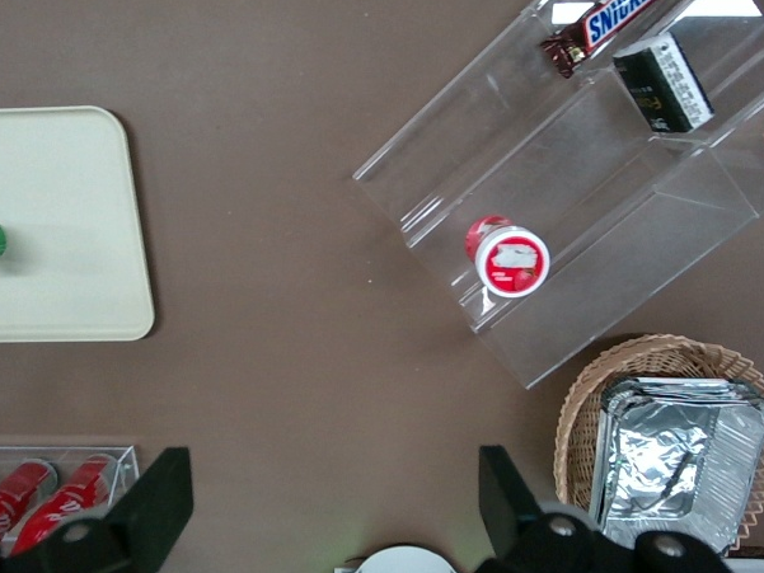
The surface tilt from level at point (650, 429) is 14 degrees.
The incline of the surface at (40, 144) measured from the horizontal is 1 degree.
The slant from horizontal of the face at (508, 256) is 3 degrees.
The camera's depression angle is 73 degrees.
